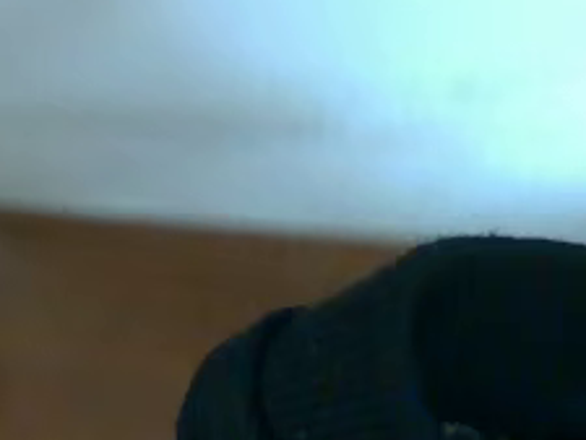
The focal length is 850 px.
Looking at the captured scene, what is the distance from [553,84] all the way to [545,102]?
18 millimetres

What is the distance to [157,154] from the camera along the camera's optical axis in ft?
2.24

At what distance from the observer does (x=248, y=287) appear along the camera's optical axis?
0.69 metres

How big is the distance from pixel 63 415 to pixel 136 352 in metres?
0.07

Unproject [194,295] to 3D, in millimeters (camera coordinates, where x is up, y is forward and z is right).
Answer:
(-62, 700, -83)

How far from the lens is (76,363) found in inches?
26.71

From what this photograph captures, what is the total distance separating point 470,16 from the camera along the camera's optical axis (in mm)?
501

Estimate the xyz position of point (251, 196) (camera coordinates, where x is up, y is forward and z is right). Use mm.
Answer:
(20, 701, -36)

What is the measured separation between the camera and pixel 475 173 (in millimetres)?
613

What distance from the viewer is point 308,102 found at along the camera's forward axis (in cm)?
59.3

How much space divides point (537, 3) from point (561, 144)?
0.388 ft

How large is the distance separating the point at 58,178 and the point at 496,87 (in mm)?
398

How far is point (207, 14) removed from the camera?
0.54 metres

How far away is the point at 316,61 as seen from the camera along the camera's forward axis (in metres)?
0.56

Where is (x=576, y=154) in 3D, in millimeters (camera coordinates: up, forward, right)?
(44, 575, 187)

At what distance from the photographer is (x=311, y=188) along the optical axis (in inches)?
26.45
